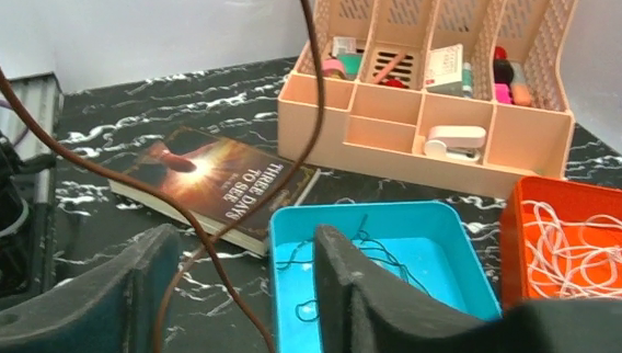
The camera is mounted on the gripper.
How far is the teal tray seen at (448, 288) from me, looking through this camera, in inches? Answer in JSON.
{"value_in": 19}

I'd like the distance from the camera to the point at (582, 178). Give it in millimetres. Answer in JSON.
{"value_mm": 616}

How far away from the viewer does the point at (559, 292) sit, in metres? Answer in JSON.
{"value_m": 0.47}

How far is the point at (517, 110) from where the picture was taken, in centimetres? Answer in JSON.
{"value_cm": 56}

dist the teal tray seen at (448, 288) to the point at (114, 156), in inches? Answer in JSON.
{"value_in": 17}

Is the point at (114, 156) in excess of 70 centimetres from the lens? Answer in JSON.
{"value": false}

